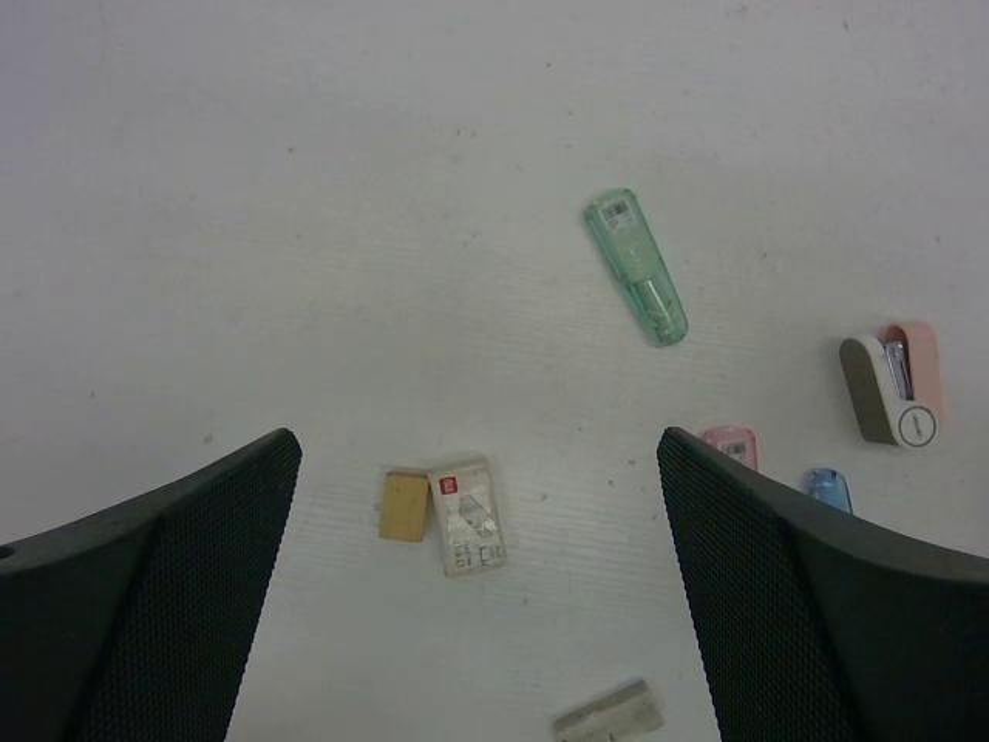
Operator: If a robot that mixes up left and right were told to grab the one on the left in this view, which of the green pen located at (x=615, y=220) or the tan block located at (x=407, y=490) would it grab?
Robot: The green pen
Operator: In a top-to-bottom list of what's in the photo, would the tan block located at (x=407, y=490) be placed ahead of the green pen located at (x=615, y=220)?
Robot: No
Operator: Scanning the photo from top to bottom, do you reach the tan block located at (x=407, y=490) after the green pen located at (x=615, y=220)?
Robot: Yes
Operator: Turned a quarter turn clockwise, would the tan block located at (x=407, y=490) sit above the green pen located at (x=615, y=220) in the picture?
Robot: Yes
